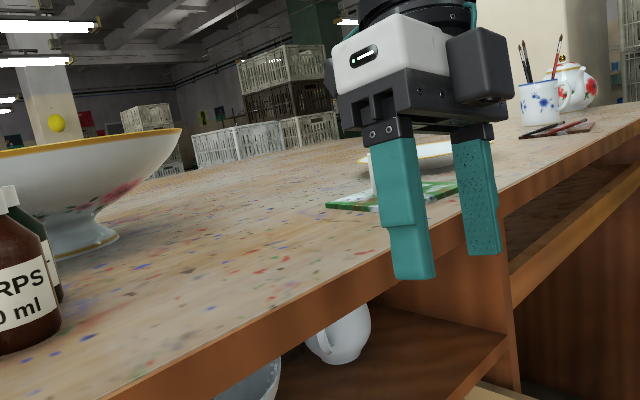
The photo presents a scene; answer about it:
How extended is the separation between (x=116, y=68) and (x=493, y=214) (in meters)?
16.398

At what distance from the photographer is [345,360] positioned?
47.5cm

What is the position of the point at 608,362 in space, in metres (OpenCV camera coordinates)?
(0.761, 0.429, 1.150)

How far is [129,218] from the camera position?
662 mm

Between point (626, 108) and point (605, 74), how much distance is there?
0.730m

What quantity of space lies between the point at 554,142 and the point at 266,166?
0.729 m

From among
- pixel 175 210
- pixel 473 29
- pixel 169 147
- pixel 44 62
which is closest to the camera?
pixel 473 29

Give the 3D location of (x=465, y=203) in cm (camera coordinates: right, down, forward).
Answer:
(9.7, 0.2, 28.9)

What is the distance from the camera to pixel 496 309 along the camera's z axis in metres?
0.481

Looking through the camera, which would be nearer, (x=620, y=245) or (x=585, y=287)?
(x=620, y=245)

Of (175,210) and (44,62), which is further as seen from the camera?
(44,62)

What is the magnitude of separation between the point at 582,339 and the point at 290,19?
979.7 centimetres

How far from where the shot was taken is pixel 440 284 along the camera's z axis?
20.73 inches

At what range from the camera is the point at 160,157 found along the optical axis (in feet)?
1.559

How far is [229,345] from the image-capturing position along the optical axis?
0.697 ft

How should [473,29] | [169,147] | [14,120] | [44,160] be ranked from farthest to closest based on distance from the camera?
[14,120]
[169,147]
[44,160]
[473,29]

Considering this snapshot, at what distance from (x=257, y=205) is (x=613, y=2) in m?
7.548

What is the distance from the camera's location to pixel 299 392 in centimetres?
44.0

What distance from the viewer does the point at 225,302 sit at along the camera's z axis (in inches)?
9.97

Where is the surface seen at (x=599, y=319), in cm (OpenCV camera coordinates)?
(73.1, 31.3, 114.0)

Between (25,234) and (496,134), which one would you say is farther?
(496,134)

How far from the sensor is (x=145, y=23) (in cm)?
981.3

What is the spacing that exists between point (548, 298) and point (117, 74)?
15857 mm
